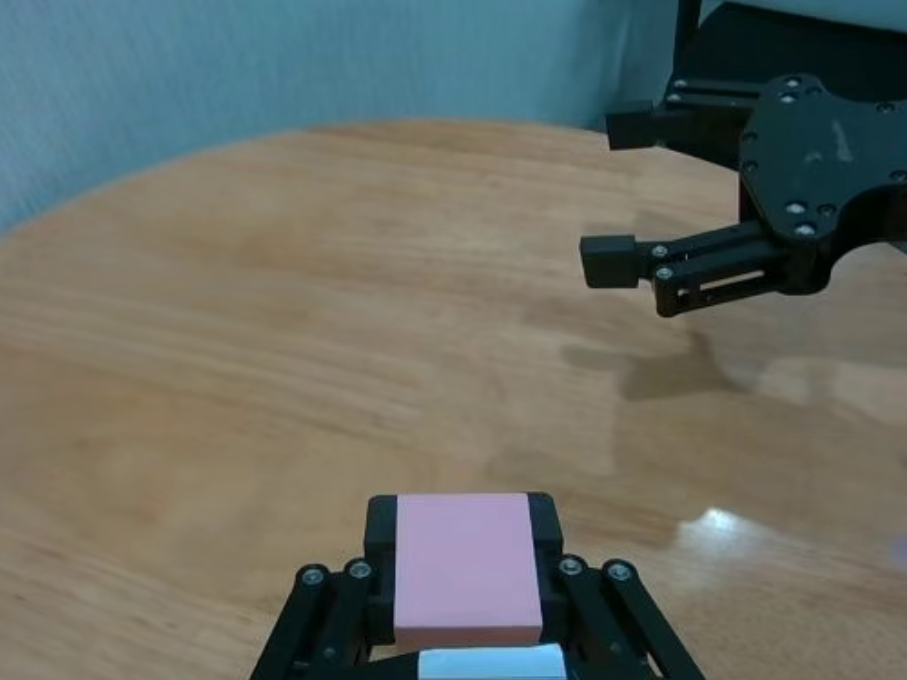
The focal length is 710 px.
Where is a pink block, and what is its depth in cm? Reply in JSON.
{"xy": [467, 572], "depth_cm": 14.2}
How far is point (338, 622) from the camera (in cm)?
13.0
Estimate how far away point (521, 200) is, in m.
0.381
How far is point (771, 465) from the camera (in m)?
0.271
